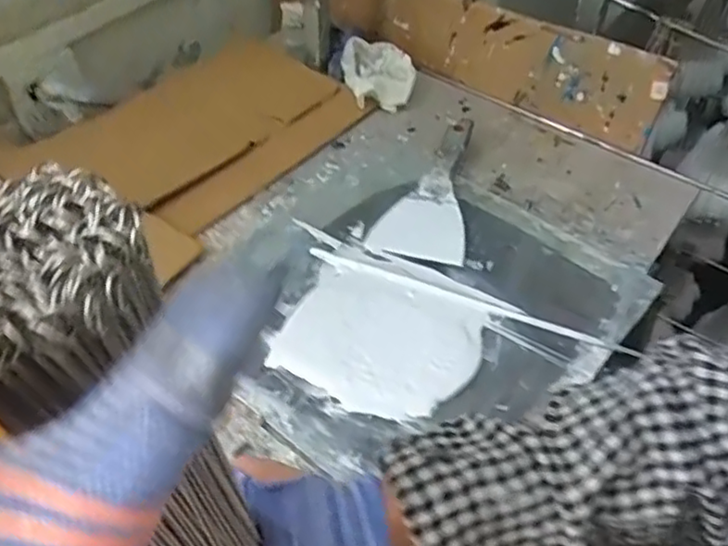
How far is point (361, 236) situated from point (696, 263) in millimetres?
859

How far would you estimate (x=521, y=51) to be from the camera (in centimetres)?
77.1

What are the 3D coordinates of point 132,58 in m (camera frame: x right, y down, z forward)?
(-0.292, -0.271, 0.833)

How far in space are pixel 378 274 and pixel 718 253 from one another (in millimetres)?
1033

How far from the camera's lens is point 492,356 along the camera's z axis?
567mm

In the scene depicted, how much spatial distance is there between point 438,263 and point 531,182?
0.559 feet

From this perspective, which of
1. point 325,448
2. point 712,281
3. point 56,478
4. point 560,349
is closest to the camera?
point 56,478

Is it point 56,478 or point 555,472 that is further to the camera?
point 555,472

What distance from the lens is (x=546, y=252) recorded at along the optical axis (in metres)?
0.655

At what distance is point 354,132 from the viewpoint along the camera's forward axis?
2.552 feet

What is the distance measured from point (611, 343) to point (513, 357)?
88 mm

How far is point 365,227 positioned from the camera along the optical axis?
0.659m

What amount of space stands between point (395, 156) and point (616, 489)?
1.537 ft

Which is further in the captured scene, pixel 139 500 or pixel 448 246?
pixel 448 246

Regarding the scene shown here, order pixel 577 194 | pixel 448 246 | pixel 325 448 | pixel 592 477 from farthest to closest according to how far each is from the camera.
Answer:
pixel 577 194 > pixel 448 246 > pixel 325 448 > pixel 592 477

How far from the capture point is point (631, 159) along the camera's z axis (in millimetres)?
754

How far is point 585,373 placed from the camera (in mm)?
557

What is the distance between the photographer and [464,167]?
73.6 cm

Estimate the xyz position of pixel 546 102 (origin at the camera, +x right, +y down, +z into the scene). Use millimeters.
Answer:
(218, -204, 786)

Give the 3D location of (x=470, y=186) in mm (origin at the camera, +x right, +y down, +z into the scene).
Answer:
(115, -94, 718)

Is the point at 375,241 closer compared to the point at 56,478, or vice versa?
the point at 56,478

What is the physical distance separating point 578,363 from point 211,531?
36.1cm

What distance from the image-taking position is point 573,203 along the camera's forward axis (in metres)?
0.711
